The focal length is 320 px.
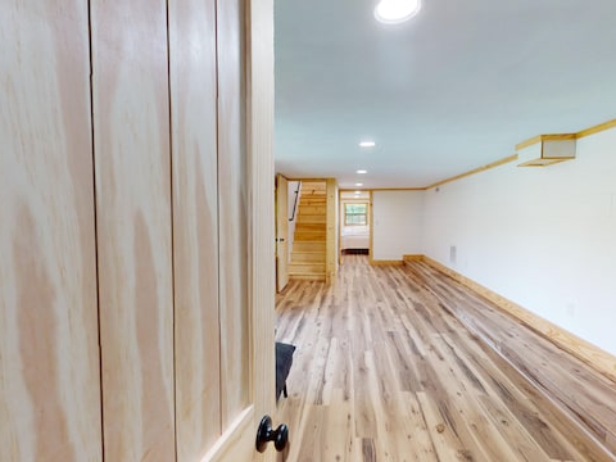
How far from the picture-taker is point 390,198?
8.38 metres

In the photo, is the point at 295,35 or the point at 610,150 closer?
the point at 295,35

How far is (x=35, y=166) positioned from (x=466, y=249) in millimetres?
6279

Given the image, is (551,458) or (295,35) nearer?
(295,35)

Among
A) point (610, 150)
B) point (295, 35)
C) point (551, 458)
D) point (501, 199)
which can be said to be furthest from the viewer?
point (501, 199)

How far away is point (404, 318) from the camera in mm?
4081

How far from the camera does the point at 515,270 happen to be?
410 centimetres

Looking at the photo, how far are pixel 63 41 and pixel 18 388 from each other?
308 millimetres

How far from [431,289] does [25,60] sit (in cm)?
590

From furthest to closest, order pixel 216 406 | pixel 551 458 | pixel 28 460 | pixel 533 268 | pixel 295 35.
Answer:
pixel 533 268 > pixel 551 458 > pixel 295 35 > pixel 216 406 > pixel 28 460

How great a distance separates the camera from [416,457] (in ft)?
5.93

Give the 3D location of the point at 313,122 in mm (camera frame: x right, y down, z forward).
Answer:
(51, -889, 2628)

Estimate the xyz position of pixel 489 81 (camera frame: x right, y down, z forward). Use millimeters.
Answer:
(1055, -867, 1840)

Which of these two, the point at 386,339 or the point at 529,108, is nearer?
the point at 529,108

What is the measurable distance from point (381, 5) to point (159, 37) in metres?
1.10

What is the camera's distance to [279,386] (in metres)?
2.08

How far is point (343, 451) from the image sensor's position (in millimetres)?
1872

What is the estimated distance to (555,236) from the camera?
332cm

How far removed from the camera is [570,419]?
2.09m

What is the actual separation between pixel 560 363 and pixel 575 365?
12 cm

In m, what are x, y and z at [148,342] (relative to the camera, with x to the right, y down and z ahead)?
(-0.20, 0.14, 0.41)

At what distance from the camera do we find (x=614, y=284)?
8.53ft

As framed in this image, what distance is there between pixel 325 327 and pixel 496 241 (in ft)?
9.32
